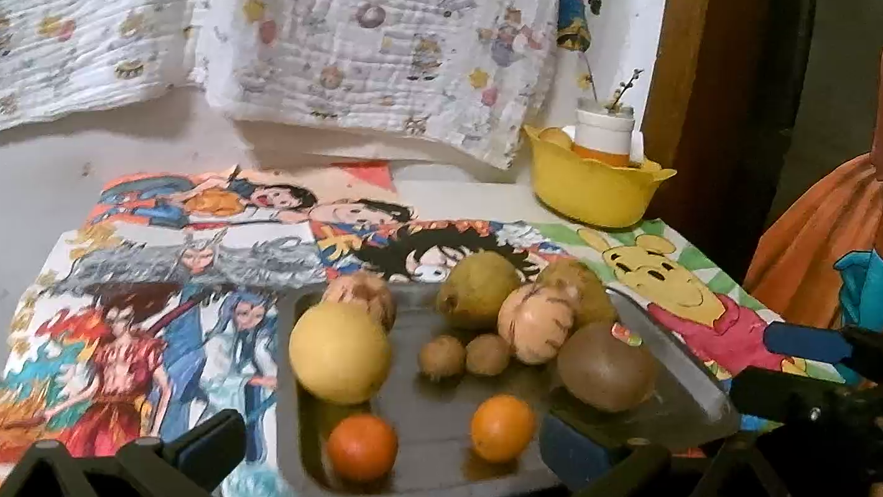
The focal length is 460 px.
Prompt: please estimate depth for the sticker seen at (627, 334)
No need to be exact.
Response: 10 inches, roughly.

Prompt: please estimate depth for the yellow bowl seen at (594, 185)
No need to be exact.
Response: 21 inches, roughly.

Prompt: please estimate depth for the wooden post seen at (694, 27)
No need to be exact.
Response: 19 inches, roughly.

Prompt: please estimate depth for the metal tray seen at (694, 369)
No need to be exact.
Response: 12 inches, roughly.

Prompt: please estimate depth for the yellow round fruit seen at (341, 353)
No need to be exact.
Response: 9 inches, roughly.

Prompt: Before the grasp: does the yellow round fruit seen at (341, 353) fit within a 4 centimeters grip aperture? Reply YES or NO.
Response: NO

